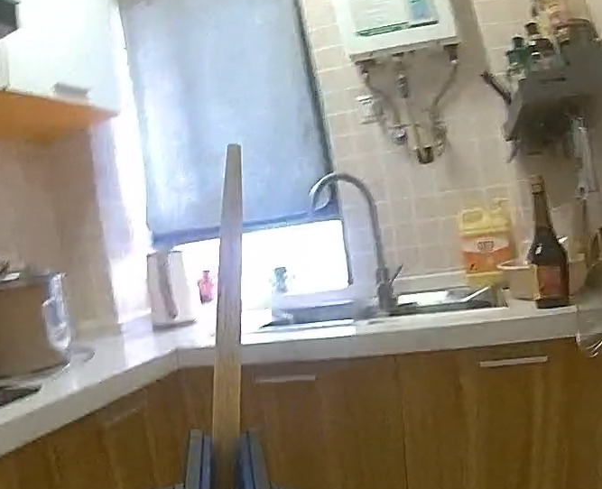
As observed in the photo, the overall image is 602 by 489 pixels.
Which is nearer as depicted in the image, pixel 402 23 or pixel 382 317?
pixel 382 317

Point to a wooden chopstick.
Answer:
(228, 290)

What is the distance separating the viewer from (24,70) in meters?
1.23

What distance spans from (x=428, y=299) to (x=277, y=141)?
0.70 metres

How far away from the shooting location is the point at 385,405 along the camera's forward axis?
1.14 m

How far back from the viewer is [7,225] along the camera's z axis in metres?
1.53

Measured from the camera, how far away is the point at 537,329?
1036 mm

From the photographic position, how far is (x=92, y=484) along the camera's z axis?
923mm

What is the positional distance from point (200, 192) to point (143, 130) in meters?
0.33

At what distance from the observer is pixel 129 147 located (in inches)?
73.74

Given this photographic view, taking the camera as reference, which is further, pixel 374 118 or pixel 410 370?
pixel 374 118

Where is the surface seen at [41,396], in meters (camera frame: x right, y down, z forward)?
(-0.461, 0.266, 0.890)

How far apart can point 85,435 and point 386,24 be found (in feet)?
4.37

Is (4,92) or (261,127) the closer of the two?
(4,92)

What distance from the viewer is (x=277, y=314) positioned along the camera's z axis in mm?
1656

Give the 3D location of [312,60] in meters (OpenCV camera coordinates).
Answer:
(0.049, -0.593, 1.732)

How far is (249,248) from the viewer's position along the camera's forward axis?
185.9 cm

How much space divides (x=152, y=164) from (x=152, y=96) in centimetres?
25.0
